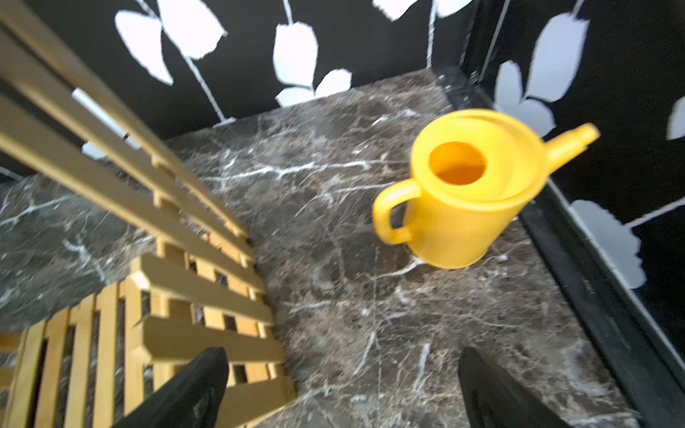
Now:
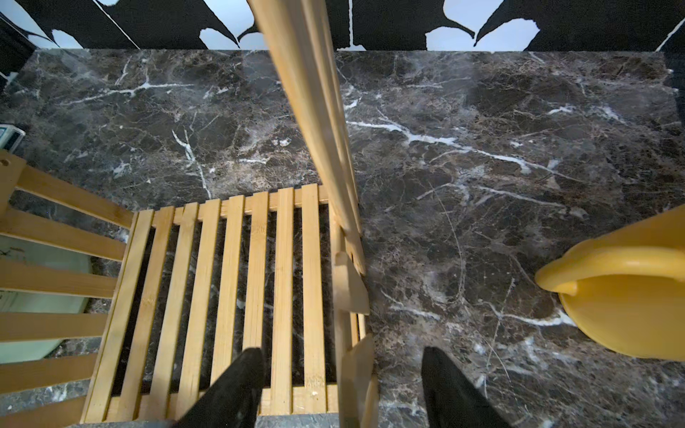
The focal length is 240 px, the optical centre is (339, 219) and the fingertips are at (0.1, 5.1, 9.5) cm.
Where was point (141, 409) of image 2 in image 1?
out of view
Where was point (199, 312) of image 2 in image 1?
[105, 399]
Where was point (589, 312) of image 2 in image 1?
[423, 247]
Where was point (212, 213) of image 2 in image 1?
[110, 298]
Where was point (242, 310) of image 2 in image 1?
[150, 379]
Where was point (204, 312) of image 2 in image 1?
[111, 399]
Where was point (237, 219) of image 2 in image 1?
[136, 295]
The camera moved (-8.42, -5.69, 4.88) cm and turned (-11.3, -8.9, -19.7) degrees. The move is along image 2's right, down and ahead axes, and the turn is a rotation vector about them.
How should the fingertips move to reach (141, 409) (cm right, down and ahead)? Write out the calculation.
Same point in image 1: out of view, so can't triangulate
Estimated depth ≈ 23.3 cm
Right of the camera ≈ -19.3 cm
Down from the camera ≈ 17.2 cm
From the fingertips = (right, down, depth) - fingertips = (-19.3, 17.2, 23.3) - (0.1, 5.1, 9.5) = (-19.4, 12.1, 13.8) cm
Would the fingertips close on that exact spot? no
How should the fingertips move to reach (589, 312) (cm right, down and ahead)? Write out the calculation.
Same point in image 1: (423, 247)
Lens distortion: small
Without the rotation = (423, 247) rotated by (11.3, 8.9, 19.7) degrees = (458, 235)
Shift in x = 458 - 589 = -131 px
Pixels from centre = 458 - 339 = 119 px
Depth = (focal length × move right - pixels from centre × move ahead) / shift = (240 × (-8.42) - 119 × 4.88) / (-131) = (-2020.8 - 580.72) / (-131) = -2601.52 / (-131) = 19.9 cm
Right of the camera ≈ 20.8 cm
Down from the camera ≈ 7.1 cm
From the fingertips = (right, down, depth) - fingertips = (20.8, 7.1, 19.9) - (0.1, 5.1, 9.5) = (20.7, 2.0, 10.4) cm
Would the fingertips close on that exact spot? no
